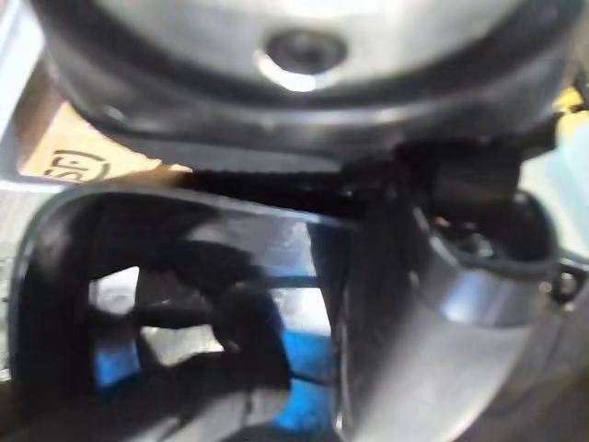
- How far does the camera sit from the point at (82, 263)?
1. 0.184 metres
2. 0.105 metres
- 2
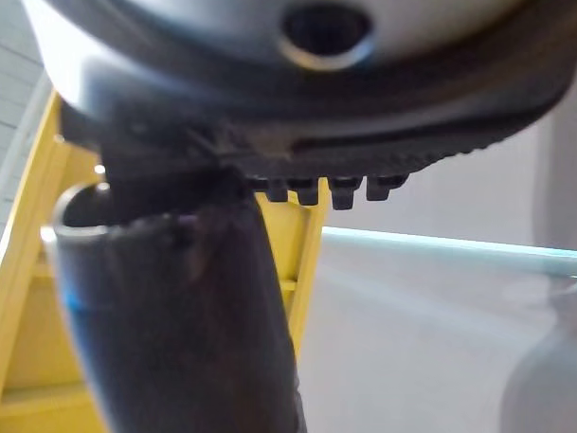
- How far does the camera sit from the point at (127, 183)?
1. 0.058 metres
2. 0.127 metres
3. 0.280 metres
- 1
